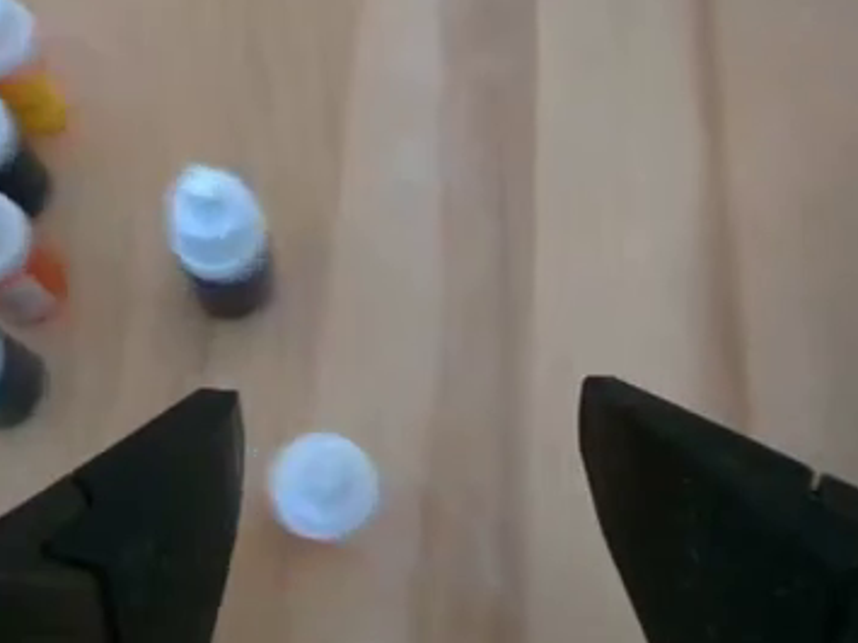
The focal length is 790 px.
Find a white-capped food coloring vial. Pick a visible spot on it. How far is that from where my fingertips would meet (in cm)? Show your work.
Where the fingertips would meet: at (416, 406), depth ≈ 10.9 cm
White-capped food coloring vial: at (322, 487), depth ≈ 12.1 cm
Forward = object depth - fingertip depth = 12.1 - 10.9 = 1.2 cm
Right of the fingertips ≈ -1.3 cm
Down from the fingertips ≈ 1.5 cm
Distance = √(forward² + right² + down²) = √(1.2² + (-1.3)² + 1.5²) = 2.3 cm
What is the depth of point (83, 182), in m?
0.19
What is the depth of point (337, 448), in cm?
12.5
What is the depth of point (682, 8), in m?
0.21
